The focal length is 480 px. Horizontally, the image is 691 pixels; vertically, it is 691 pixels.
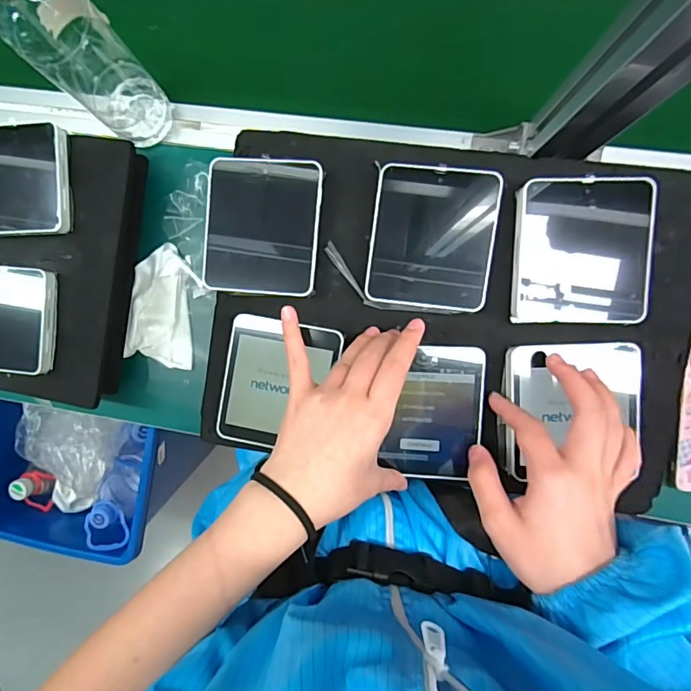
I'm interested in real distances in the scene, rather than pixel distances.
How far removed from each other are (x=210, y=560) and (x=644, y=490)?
0.319m

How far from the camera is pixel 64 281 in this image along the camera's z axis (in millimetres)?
434

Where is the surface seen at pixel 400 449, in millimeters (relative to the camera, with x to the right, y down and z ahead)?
(39, 79, 365)

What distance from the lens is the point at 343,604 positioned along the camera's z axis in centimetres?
26.9

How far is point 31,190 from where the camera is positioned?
0.418 metres

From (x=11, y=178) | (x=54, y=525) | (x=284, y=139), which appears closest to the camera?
(x=284, y=139)

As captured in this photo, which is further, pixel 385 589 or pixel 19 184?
pixel 19 184

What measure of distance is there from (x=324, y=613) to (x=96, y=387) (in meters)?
0.308

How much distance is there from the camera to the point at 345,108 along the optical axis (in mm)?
603

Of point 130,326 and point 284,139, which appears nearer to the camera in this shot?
point 284,139

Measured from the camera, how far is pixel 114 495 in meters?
0.799

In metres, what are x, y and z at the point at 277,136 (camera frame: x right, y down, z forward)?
(-0.053, -0.158, 0.369)

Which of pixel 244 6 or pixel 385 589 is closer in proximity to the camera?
pixel 385 589

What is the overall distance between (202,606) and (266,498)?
6.7cm

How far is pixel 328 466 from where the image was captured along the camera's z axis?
291 millimetres

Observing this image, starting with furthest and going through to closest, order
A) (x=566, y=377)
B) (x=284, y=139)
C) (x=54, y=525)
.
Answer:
(x=54, y=525)
(x=284, y=139)
(x=566, y=377)

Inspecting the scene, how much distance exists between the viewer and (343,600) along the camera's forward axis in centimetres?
27.2

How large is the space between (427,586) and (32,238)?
0.446m

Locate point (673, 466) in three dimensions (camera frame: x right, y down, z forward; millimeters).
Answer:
(303, 116, 486)

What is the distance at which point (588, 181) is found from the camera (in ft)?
1.169

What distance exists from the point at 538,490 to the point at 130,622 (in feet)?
0.819

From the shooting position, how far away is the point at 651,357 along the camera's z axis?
376 millimetres
